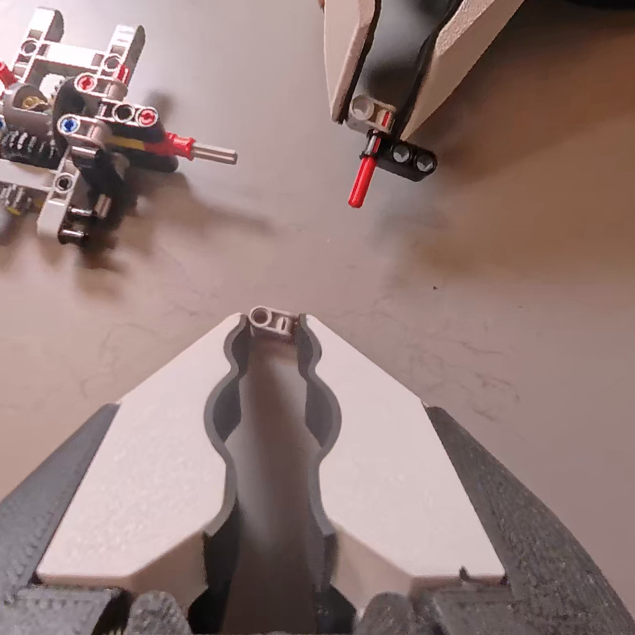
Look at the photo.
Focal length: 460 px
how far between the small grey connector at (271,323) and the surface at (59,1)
Around 16.8 centimetres.
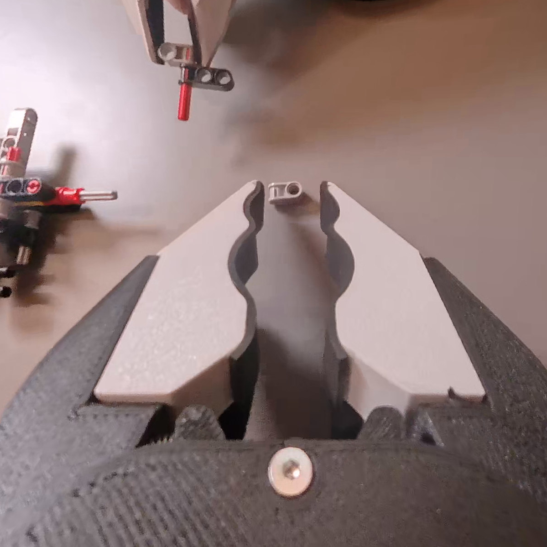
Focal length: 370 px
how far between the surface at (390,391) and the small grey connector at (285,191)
Around 10.8 centimetres.
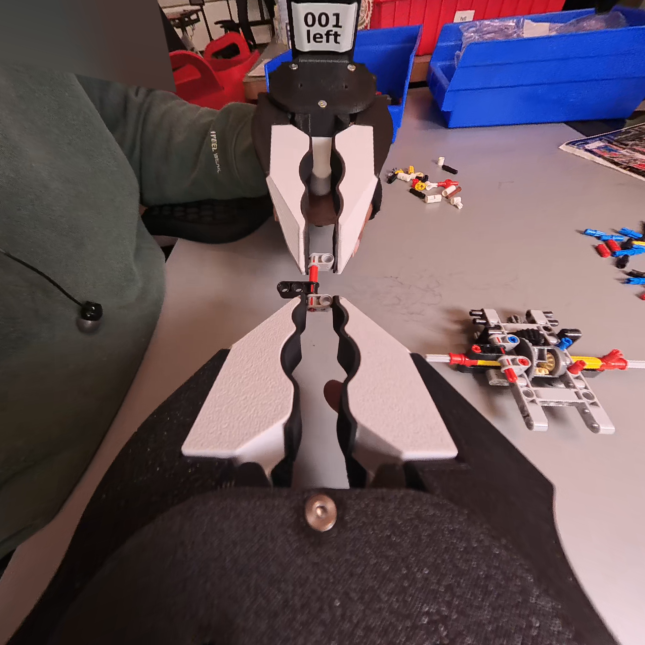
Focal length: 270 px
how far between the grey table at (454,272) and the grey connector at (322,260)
Around 15.2 centimetres.
